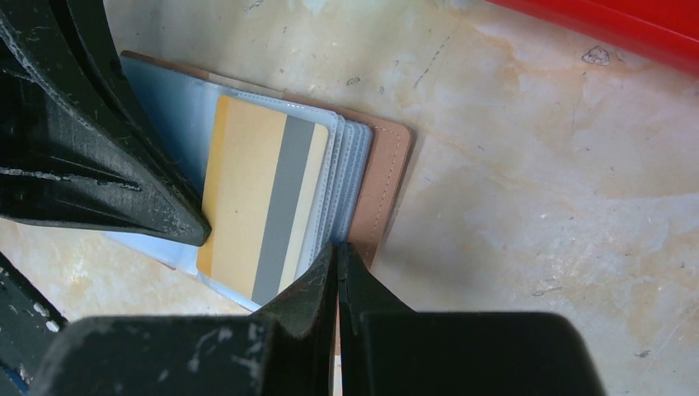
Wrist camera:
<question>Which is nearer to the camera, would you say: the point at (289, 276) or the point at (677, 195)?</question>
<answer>the point at (677, 195)</answer>
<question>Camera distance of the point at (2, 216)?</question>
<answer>14 cm</answer>
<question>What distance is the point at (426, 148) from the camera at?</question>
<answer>14 cm</answer>
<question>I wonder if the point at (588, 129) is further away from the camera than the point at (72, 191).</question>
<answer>no</answer>
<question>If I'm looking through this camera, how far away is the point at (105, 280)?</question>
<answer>22 cm</answer>
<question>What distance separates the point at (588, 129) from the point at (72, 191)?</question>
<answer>20 cm</answer>
